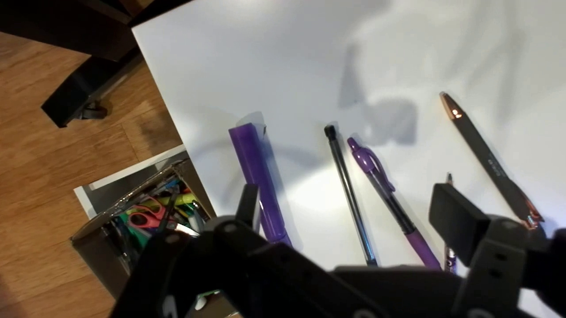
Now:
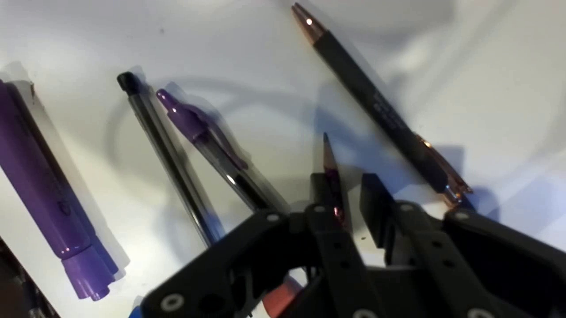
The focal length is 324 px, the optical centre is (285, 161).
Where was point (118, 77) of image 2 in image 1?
[325, 128]
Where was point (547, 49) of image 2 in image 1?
out of view
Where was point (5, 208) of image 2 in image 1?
[228, 204]
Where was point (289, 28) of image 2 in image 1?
[437, 106]
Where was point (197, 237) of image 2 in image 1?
[352, 235]
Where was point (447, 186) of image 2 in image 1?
[529, 216]
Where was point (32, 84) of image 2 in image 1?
[265, 126]
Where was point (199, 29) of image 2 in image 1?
[379, 102]
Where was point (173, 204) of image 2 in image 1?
[340, 211]
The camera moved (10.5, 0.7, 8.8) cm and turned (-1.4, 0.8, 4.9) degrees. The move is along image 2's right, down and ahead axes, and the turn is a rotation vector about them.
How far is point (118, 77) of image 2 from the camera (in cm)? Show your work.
Match in image 1: (325, 128)
Lens distortion: small
Without the rotation = (325, 128) rotated by (1.4, -0.8, -4.9) degrees = (317, 117)
Disparity in x = 317 - 118 = 199 px
Pixels from centre = 317 - 285 = 32 px
Depth = (focal length * move right - pixels from centre * move ahead) / disparity = (324 * 10.5 - 32 * 8.8) / 199 = (3402 - 281.6) / 199 = 3120.4 / 199 = 15.7 cm
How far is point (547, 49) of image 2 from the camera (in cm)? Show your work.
Match in image 1: out of view, so can't triangulate
Depth: about 15.8 cm
